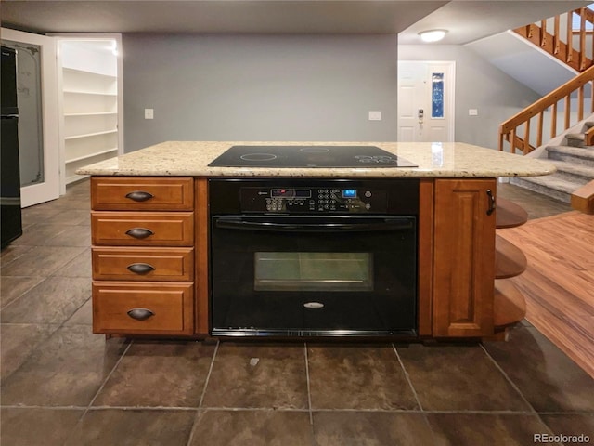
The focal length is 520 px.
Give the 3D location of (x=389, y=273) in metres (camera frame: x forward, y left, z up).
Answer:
(2.09, -0.37, -0.20)

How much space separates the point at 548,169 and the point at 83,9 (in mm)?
4141

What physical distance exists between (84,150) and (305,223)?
21.6ft

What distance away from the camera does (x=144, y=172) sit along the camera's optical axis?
201 cm

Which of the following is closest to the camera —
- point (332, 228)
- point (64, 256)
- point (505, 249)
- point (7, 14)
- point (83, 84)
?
point (332, 228)

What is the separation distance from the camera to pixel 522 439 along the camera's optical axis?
1.55m

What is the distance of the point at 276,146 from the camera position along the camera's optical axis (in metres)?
2.99

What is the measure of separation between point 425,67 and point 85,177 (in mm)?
5658

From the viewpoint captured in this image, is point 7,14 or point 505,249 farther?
point 7,14

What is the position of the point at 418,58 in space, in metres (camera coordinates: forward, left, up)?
(8.39, -1.96, 2.67)

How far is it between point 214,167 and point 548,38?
6.94m

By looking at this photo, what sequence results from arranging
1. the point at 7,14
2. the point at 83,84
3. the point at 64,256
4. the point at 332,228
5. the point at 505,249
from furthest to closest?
the point at 83,84 → the point at 7,14 → the point at 64,256 → the point at 505,249 → the point at 332,228

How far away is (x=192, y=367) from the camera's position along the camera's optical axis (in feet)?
6.63

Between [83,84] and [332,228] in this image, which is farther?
[83,84]

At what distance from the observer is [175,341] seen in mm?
2236

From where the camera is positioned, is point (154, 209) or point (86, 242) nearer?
point (154, 209)

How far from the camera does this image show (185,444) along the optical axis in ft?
5.05

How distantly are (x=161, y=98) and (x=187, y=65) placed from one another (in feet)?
1.52

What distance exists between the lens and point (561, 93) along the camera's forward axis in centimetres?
686

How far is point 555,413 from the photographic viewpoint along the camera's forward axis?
1.69 meters

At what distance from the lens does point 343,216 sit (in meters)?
2.04

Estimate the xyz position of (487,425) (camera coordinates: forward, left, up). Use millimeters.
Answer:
(1631, -601, -636)

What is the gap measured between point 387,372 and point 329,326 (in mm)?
305
